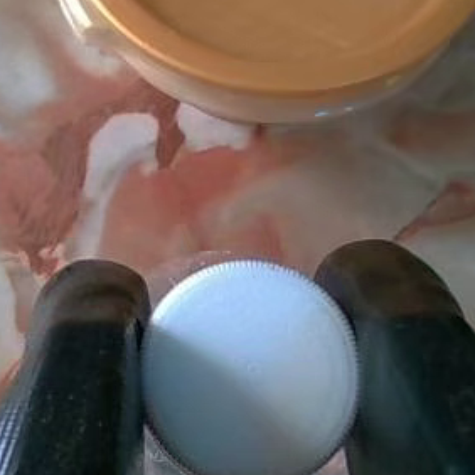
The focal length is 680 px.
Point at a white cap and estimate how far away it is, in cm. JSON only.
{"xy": [250, 347], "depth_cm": 8.2}
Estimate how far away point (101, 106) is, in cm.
24.4
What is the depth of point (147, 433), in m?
0.085
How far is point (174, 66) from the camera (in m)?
0.181
